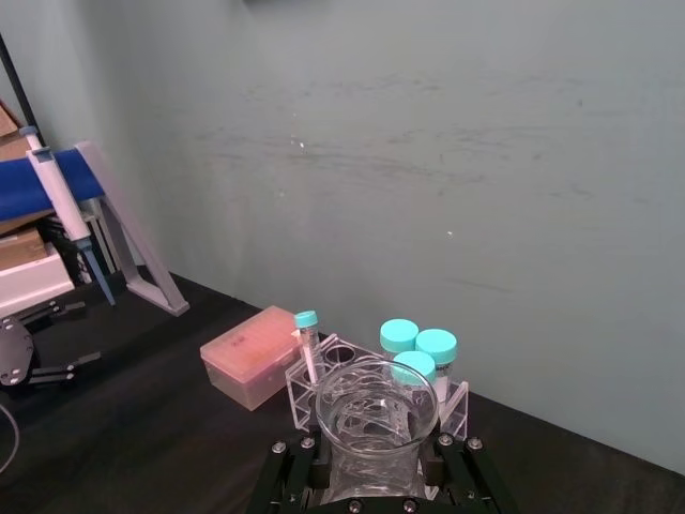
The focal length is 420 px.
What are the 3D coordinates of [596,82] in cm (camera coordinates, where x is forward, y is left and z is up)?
(51.5, -31.5, 21.6)

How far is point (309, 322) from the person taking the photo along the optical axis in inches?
15.97

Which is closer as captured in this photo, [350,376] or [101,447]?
[350,376]

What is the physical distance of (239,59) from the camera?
87.2cm

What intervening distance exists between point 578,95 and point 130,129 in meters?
1.204

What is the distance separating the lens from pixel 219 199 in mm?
1121

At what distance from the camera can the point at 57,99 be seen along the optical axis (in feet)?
4.908

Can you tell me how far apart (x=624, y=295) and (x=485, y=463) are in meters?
0.591

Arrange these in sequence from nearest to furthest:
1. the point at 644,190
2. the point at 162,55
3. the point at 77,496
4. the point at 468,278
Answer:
1. the point at 77,496
2. the point at 644,190
3. the point at 468,278
4. the point at 162,55

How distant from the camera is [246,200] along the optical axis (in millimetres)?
1049

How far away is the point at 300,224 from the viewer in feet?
3.150

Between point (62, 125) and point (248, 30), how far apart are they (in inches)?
44.91

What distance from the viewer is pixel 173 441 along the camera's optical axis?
444 millimetres

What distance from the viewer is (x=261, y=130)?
0.913 meters

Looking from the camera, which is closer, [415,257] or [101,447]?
[101,447]

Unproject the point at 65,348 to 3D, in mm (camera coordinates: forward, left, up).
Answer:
(618, 408, -134)

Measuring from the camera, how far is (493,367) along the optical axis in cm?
78.2

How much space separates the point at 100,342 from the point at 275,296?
551 mm

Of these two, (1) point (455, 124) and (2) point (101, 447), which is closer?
(2) point (101, 447)

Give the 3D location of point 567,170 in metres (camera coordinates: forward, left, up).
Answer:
(0.575, -0.310, 0.119)

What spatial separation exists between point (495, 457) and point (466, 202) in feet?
1.342

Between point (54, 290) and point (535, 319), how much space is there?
1.678 m

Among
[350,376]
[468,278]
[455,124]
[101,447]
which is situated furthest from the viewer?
[468,278]
